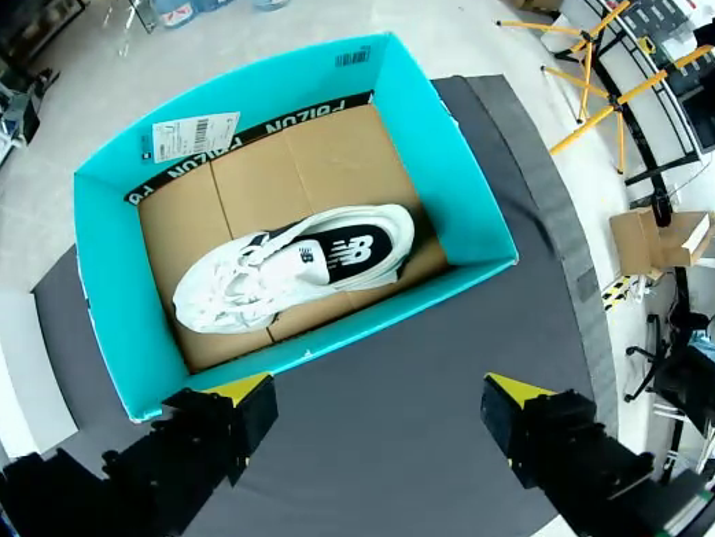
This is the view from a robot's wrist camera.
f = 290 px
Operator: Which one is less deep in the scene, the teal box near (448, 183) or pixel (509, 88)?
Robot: the teal box near (448, 183)
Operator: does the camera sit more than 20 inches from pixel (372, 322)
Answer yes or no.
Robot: no
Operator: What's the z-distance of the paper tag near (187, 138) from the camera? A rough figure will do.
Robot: ~11 inches
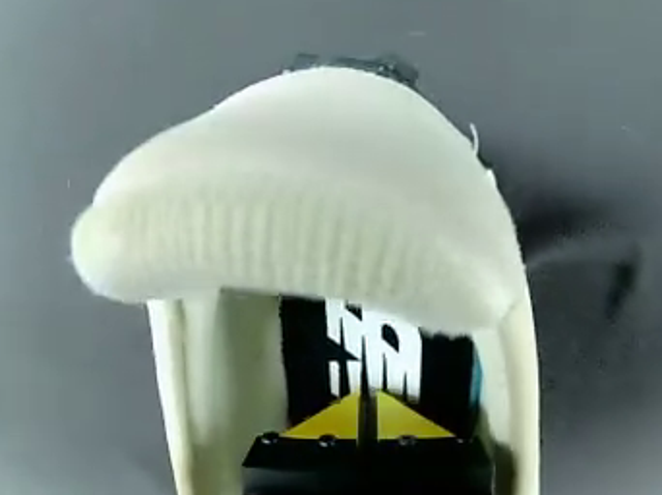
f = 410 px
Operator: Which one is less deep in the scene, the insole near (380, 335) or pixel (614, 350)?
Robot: the insole near (380, 335)
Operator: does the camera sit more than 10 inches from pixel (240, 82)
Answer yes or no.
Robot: no
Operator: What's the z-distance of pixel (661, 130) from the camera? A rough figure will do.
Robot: ~5 inches
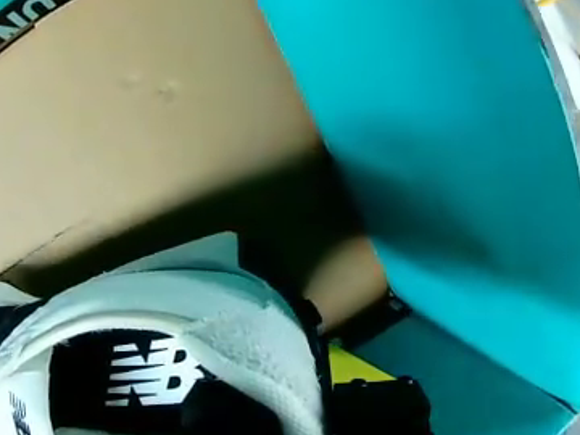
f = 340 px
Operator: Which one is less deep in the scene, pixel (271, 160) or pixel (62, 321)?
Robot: pixel (62, 321)
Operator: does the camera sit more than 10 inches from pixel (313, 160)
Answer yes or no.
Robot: no
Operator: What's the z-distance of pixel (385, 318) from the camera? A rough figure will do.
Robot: ~8 inches
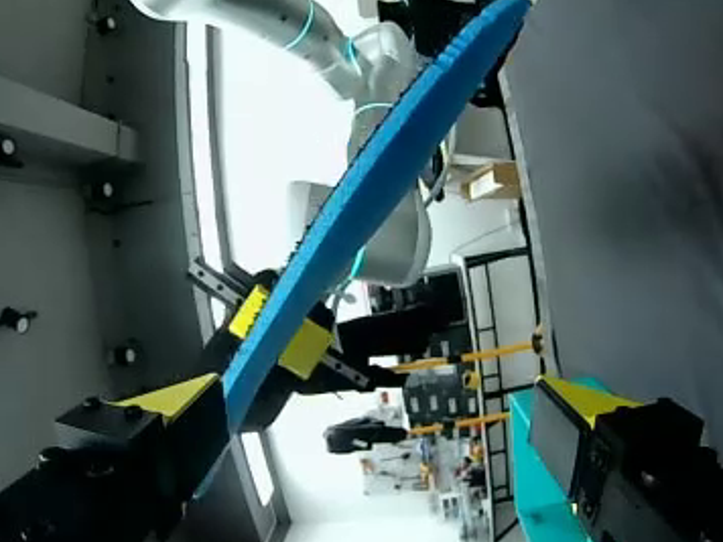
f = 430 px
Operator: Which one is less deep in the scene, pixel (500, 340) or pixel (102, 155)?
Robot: pixel (102, 155)
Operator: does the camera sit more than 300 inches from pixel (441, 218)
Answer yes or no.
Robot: no
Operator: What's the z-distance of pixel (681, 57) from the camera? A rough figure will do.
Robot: ~11 inches
